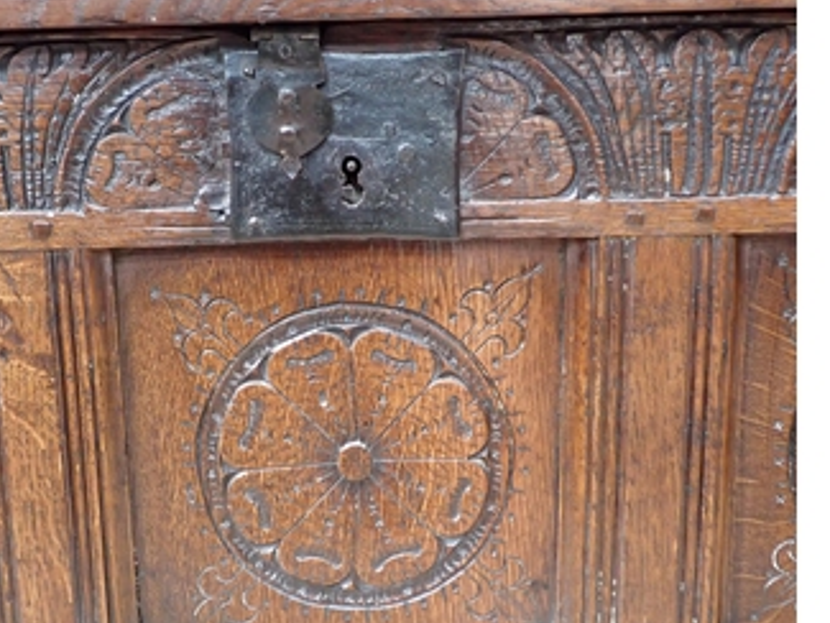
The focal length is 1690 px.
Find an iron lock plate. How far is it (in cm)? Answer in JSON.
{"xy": [343, 139], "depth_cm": 110.8}
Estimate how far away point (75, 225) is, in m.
1.121
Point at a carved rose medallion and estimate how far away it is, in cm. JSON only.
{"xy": [353, 455], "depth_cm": 115.9}
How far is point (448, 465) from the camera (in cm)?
116.5
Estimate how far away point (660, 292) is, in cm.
112.4
